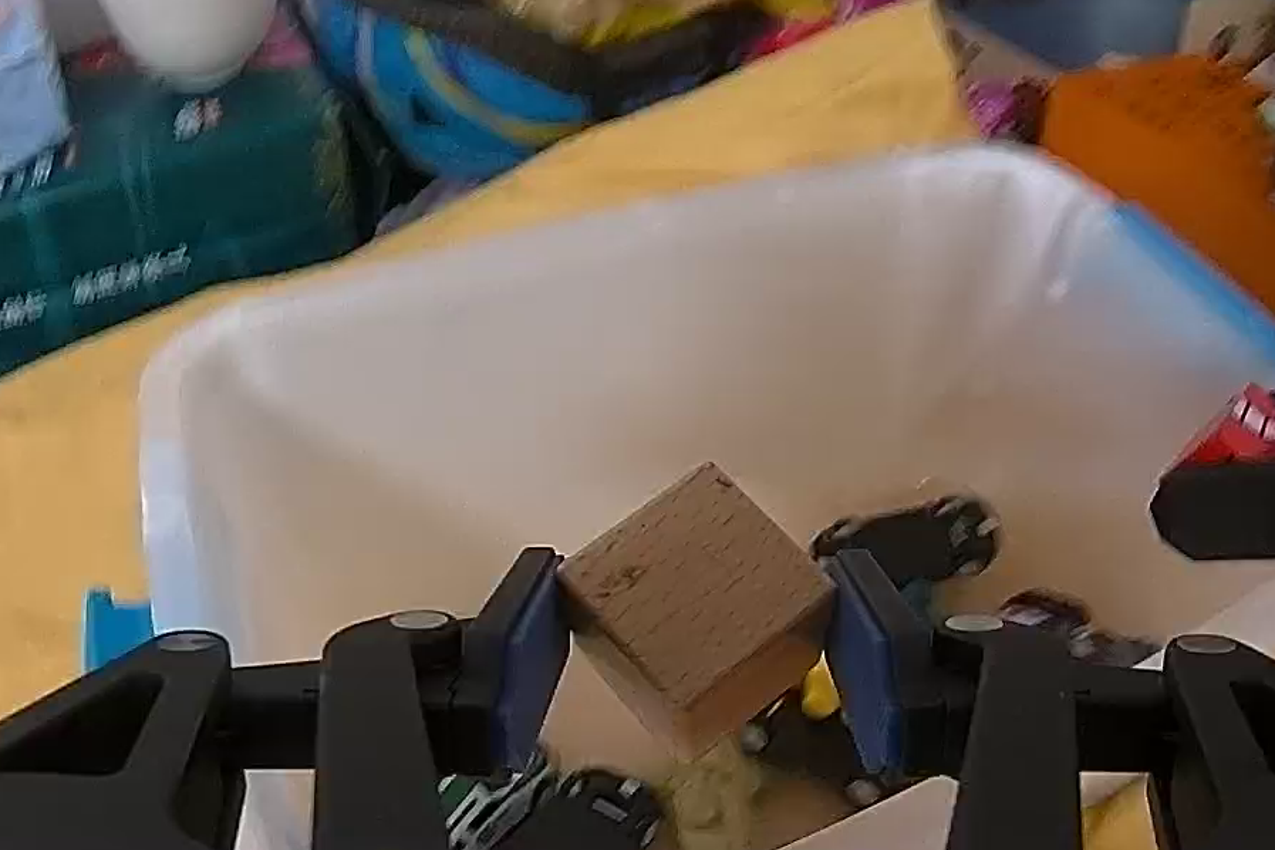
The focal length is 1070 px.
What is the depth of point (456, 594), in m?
0.328
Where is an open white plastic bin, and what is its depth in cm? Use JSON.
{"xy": [441, 350], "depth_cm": 27.5}
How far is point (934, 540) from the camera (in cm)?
35.4
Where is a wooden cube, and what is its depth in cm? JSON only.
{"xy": [697, 627], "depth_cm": 13.6}
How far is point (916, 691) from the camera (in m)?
0.102
